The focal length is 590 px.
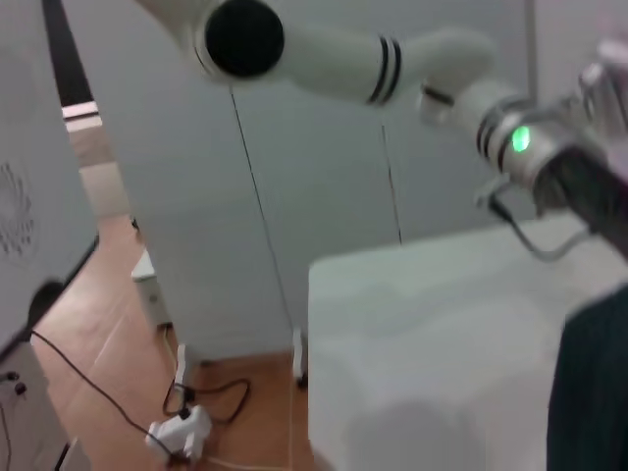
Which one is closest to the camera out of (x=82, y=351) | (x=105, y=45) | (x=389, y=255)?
(x=389, y=255)

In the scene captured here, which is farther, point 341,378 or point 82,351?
point 82,351

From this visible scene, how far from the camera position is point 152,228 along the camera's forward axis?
176.1 centimetres

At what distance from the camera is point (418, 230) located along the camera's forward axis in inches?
65.27

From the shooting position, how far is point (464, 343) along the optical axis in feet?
1.944

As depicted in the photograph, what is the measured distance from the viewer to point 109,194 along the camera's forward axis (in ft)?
11.501

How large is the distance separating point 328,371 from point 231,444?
1093 millimetres

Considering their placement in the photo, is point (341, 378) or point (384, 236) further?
point (384, 236)

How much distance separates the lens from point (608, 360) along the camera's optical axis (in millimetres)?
250

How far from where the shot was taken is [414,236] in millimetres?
1667

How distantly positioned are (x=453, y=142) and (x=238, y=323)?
2.794 feet

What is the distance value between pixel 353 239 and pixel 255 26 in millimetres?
1276

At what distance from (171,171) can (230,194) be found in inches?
6.95

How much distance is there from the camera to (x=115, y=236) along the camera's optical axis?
3027mm

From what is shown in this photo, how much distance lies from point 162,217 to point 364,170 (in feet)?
2.002

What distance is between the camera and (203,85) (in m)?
1.573

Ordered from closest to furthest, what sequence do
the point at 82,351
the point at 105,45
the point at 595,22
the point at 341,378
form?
the point at 341,378 → the point at 595,22 → the point at 105,45 → the point at 82,351

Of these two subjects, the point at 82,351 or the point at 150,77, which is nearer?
the point at 150,77

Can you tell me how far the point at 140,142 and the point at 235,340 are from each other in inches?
26.48

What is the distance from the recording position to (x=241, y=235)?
1.739m

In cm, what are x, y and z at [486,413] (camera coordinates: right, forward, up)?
(13.7, 49.6, -14.6)

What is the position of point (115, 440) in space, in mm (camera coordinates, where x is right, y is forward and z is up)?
(-558, 1630, -552)

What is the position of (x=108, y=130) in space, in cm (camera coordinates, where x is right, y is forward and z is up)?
(-58.4, 164.7, 29.5)
